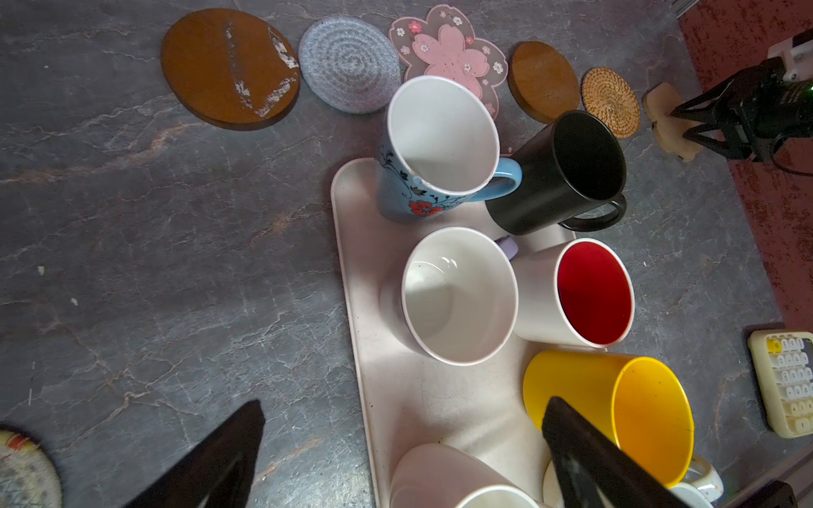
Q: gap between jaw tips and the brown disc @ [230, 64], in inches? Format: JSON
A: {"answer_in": 11.9}
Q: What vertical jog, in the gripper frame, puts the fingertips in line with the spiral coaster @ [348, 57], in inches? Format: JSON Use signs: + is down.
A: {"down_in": -4.9}
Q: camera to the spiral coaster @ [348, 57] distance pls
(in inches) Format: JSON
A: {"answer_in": 11.7}
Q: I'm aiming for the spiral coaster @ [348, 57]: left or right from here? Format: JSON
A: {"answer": "left"}
